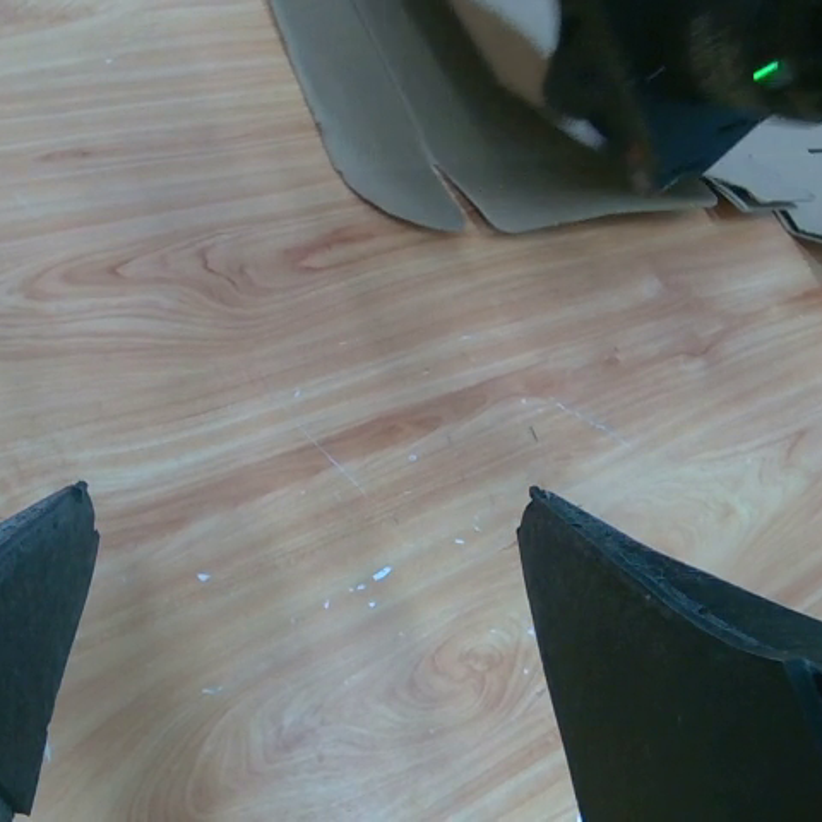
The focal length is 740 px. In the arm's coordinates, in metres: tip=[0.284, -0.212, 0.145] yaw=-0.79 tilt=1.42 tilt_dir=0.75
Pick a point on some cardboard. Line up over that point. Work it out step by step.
Cardboard: pixel (435, 141)
Going straight down, the gripper lands at: (213, 650)
Gap right in the image ≈ 0.100 m
Gap up in the image ≈ 0.281 m
Image right, in the arm's axes = (cos(yaw), sin(yaw)) = (cos(-0.79), sin(-0.79)) = (0.704, -0.710)
Image up, in the arm's axes = (-sin(yaw), cos(yaw)) = (0.710, 0.704)
Move = gap right × image right + gap up × image up = 0.100 × (0.704, -0.710) + 0.281 × (0.710, 0.704) = (0.270, 0.127) m
Target = tip + move = (0.284, -0.212) + (0.270, 0.127) = (0.554, -0.085) m
Length of the move = √(0.270² + 0.127²) = 0.298 m
Lined up before the move (within 0.02 m)? 0.298 ≥ 0.02, so no
